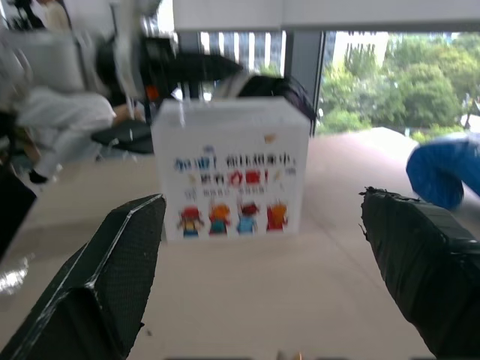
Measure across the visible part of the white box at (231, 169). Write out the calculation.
Actual span ≈ 15.6 cm
Edges: (158, 171), (305, 167)
Apparent span = √((305 - 158)² + (171 - 167)²) = 147 px
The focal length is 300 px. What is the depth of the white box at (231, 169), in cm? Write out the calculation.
Depth = focal length · actual span / apparent span = 300 · 15.6 / 147 = 31.8 cm
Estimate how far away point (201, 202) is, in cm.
32.8
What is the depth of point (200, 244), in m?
0.339
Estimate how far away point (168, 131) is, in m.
0.294
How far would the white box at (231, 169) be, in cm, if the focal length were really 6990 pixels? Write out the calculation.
Depth = focal length · actual span / apparent span = 6990 · 15.6 / 147 = 741.8 cm
